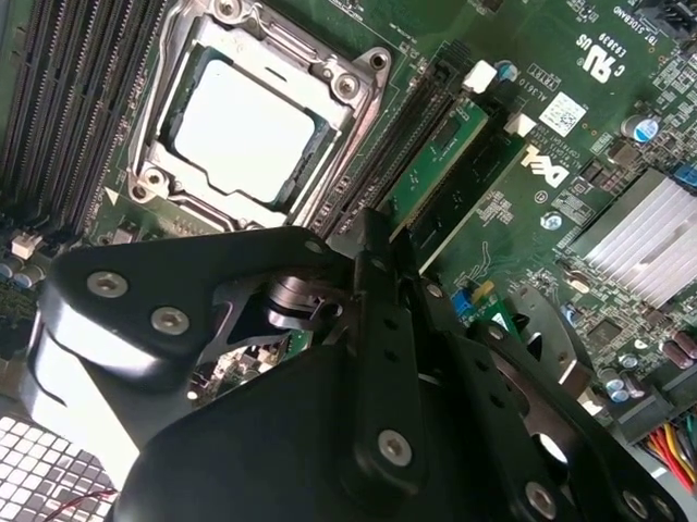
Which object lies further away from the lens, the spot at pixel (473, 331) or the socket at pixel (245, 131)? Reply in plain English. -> the socket at pixel (245, 131)
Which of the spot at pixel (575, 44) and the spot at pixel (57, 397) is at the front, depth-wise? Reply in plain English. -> The spot at pixel (57, 397) is closest.
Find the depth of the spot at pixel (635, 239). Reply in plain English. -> About 16.5 centimetres.
